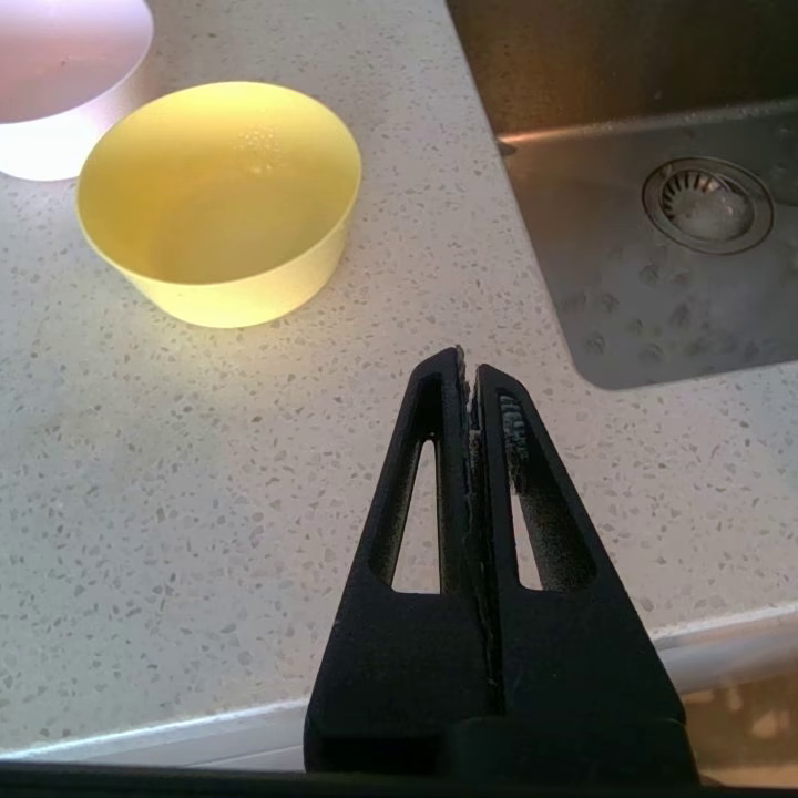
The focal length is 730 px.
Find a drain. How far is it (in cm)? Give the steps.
Location: (706, 197)
Edge pixels: (643, 198), (773, 213)
Apparent span = √((773 - 643)² + (213 - 198)²) = 131 px
True span ≈ 11.3 cm
Distance from the camera = focal length · true span / apparent span = 730 · 11.3 / 131 = 63.0 cm
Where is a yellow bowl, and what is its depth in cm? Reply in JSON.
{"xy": [218, 181], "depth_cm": 35.4}
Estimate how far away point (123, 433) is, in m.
0.30
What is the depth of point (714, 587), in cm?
26.4
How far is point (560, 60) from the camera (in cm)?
65.5
